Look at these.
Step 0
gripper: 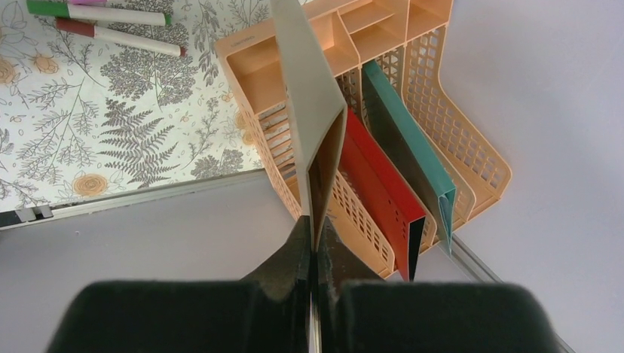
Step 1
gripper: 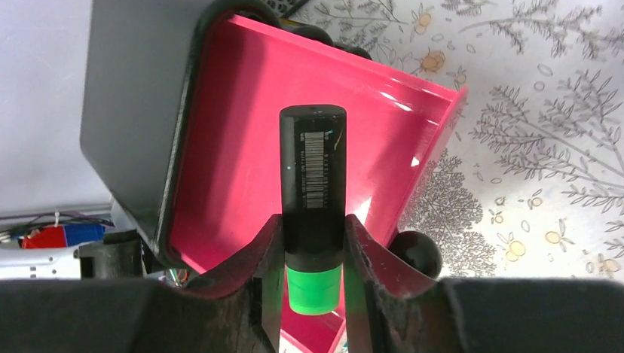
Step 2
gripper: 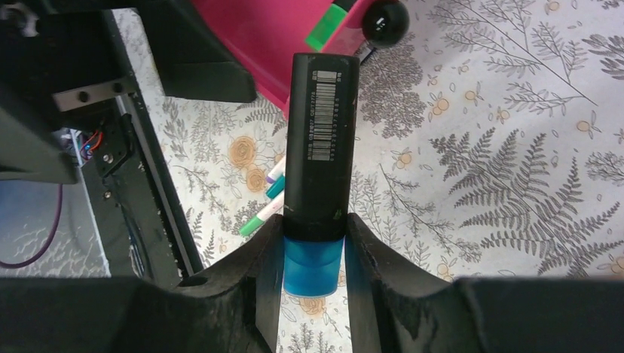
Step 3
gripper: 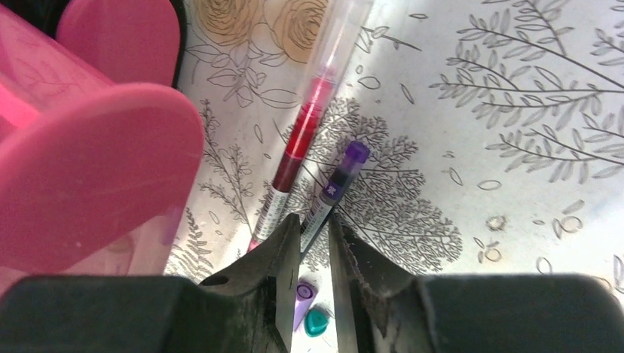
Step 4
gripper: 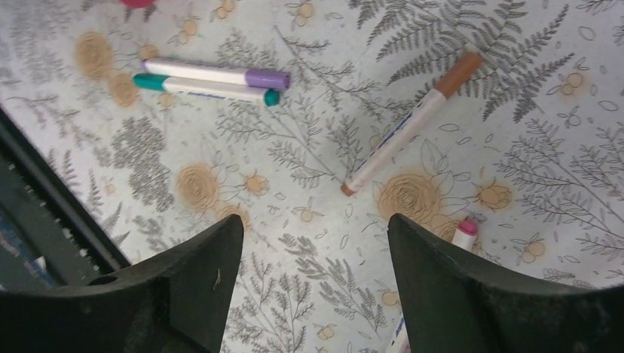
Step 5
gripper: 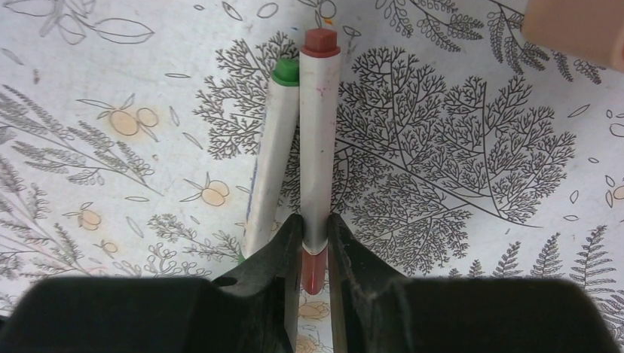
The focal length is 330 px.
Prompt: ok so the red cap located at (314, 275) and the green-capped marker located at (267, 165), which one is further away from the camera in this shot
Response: red cap

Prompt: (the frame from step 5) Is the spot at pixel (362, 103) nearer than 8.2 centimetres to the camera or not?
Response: no

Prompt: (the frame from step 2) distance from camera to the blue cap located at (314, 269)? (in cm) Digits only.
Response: 13.9

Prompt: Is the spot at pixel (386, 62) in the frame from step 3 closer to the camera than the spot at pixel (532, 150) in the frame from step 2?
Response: yes

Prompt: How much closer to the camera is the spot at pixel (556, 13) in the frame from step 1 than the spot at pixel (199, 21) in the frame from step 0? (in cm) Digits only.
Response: 16.9

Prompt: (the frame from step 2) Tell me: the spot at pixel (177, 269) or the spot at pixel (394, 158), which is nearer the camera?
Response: spot at pixel (394, 158)

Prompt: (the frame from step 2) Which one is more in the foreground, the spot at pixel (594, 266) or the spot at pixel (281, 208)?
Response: spot at pixel (594, 266)

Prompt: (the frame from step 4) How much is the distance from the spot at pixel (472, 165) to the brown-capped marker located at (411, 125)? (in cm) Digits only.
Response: 5.0

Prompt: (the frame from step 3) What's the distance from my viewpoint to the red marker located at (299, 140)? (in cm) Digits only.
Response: 13.7

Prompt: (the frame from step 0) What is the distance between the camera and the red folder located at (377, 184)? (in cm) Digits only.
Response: 37.1

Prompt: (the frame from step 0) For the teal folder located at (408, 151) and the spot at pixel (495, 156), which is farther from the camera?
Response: spot at pixel (495, 156)

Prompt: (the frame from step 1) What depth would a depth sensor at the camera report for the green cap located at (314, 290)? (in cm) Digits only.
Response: 13.8

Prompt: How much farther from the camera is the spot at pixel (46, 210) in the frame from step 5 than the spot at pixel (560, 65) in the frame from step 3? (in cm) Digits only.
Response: 5.9

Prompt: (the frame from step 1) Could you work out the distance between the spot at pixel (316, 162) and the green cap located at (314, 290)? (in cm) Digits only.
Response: 5.6

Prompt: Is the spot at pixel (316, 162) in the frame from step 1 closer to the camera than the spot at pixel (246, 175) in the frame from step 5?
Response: yes

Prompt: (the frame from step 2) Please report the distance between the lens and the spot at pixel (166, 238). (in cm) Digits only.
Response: 42.7

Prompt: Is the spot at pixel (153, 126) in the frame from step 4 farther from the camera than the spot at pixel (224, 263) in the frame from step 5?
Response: yes

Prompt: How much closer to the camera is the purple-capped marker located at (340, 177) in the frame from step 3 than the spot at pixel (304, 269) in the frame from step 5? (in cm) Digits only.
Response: 2.1

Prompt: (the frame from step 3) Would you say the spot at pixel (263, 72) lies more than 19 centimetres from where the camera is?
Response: no

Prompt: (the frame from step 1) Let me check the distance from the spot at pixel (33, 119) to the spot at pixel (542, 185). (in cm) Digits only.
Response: 74.8

